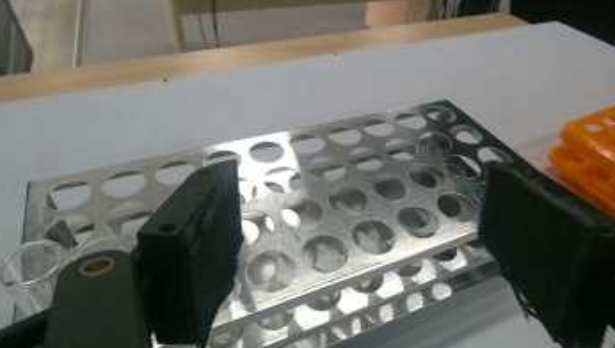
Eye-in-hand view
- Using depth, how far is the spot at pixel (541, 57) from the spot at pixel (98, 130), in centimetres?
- 52.0 centimeters
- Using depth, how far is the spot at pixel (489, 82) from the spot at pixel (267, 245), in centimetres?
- 37.9 centimeters
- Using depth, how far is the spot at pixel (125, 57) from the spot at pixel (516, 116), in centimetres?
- 196.5 centimeters
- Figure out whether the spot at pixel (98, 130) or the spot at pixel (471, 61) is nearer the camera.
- The spot at pixel (98, 130)
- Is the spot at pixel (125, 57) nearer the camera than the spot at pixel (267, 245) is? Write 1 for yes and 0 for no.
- 0
